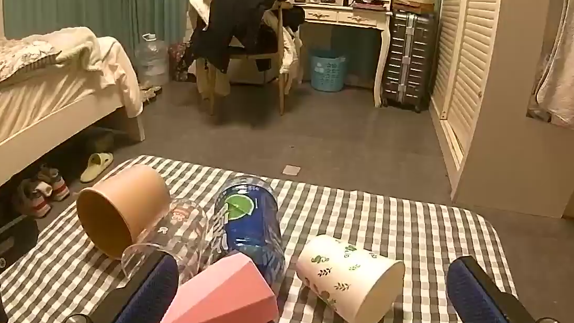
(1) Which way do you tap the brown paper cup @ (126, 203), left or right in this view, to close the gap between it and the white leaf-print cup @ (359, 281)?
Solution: right
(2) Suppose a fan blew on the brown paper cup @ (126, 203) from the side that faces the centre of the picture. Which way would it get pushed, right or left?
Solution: left
